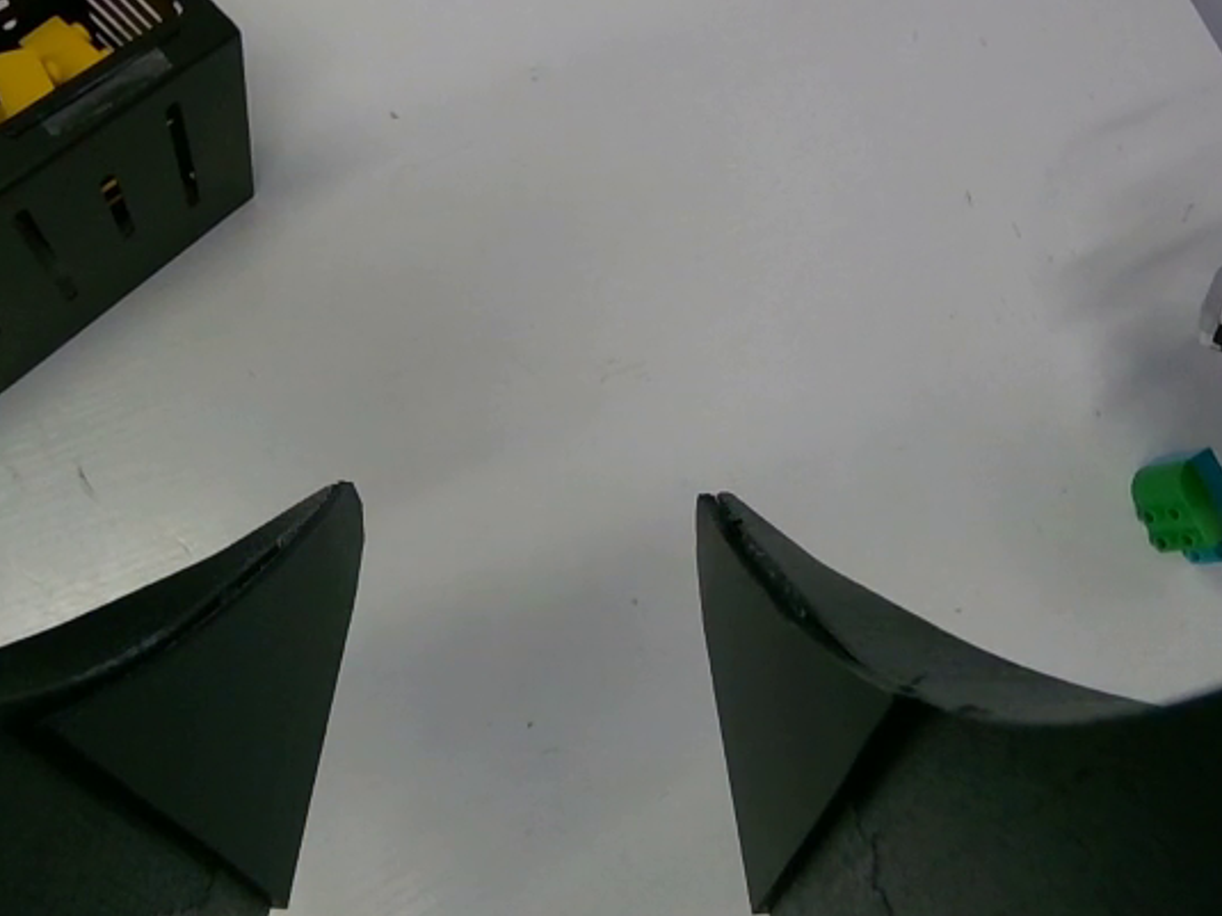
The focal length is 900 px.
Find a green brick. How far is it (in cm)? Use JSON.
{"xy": [1175, 505], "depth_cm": 50.4}
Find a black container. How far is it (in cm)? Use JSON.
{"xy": [7, 231], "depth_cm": 28.7}
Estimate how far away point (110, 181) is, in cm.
31.8
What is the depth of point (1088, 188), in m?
0.58
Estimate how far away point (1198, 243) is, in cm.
59.5
